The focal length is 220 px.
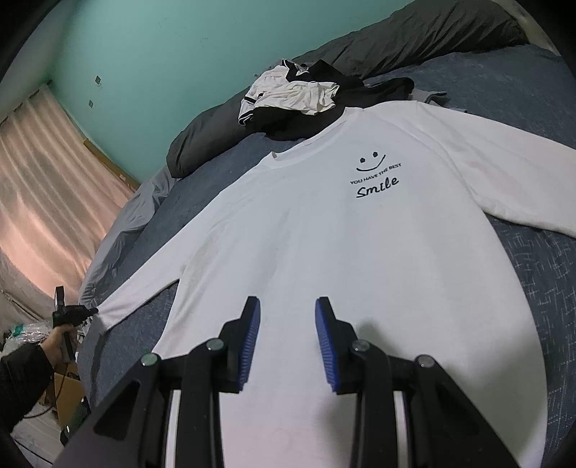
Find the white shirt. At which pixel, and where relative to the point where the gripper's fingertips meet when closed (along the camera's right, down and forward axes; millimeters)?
(342, 252), offset (43, -32, 48)

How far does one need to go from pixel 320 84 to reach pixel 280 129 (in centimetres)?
16.3

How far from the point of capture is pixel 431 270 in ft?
0.403

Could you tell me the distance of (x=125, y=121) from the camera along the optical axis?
1.079m

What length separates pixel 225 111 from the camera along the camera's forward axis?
765mm

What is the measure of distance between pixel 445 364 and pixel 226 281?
0.228m

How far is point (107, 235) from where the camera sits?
39.83 inches

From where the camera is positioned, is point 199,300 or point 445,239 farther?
point 199,300

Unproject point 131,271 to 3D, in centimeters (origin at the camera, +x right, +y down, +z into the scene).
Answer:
(-55.6, 8.4, 64.0)

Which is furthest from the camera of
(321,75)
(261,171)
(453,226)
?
(321,75)

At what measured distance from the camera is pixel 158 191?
106.4 centimetres

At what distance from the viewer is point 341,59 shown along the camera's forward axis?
0.497m

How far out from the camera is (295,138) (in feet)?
1.489

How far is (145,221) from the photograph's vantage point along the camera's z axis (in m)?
0.961

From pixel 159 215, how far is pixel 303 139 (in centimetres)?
76.5

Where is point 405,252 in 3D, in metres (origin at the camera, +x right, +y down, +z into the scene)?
(0.083, 0.003, 0.142)

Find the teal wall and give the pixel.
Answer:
(162,54)

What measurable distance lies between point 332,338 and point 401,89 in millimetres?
397
